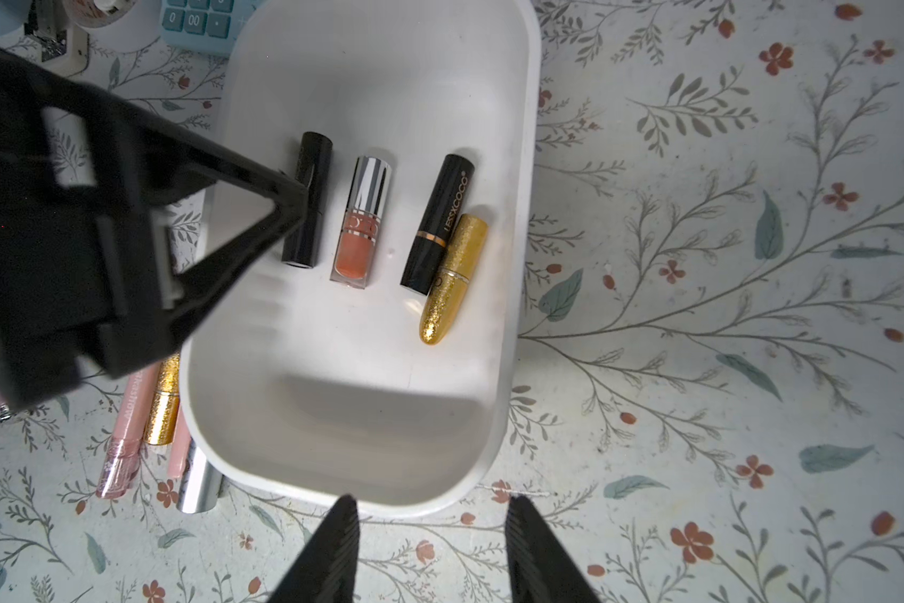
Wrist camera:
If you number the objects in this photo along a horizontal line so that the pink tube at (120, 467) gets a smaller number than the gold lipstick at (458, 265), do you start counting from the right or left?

left

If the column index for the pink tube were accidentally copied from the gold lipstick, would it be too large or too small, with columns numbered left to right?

too large

